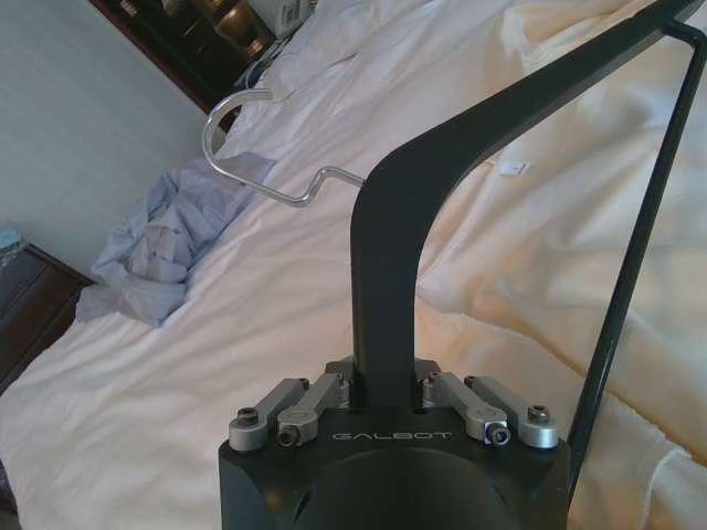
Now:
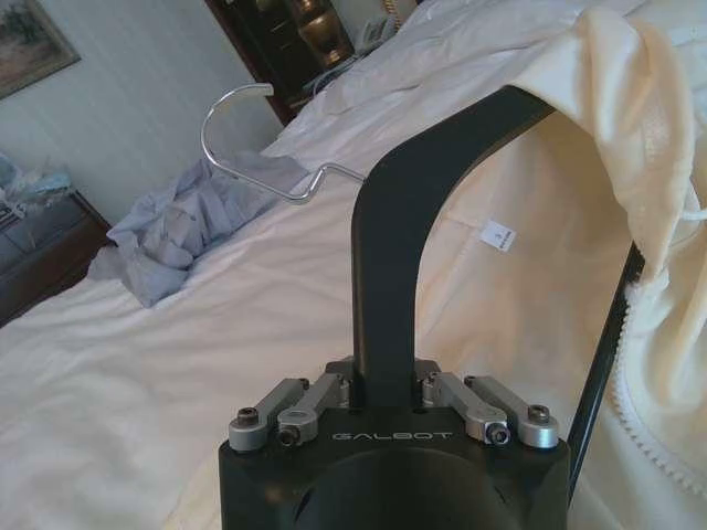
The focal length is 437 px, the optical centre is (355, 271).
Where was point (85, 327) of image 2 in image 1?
[97, 364]
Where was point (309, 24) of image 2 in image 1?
[223, 19]
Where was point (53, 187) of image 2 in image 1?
[4, 245]
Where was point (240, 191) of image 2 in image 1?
[213, 196]
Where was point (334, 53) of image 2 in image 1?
[255, 43]
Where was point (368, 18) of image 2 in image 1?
[281, 1]
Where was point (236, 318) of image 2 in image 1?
[257, 307]
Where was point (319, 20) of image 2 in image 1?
[233, 13]
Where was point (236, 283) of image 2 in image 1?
[243, 278]
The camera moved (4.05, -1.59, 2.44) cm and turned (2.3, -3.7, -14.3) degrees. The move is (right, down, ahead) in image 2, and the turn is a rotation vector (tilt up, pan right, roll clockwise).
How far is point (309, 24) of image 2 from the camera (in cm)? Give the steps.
In image 1: (223, 19)
Lens distortion: small
Corrected for the turn = (223, 19) rotated by (-2.3, 3.7, 14.3) degrees = (317, 24)
Parallax in x = 317 − 309 = 8 px, too small to triangulate
Estimated depth ≈ 217.3 cm
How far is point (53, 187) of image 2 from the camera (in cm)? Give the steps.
In image 1: (4, 245)
Lens distortion: small
Corrected for the turn = (4, 245) rotated by (-2.3, 3.7, 14.3) degrees = (64, 185)
Parallax in x = 64 − 53 = 11 px
Pixels from centre = 64 − 355 = -291 px
Depth = (focal length × move right − pixels from centre × move ahead) / parallax = (437 × 4.05 − (-291) × 2.44) / 11 = (1769.85 − (-710.04)) / 11 = 2479.89 / 11 = 225.4 cm
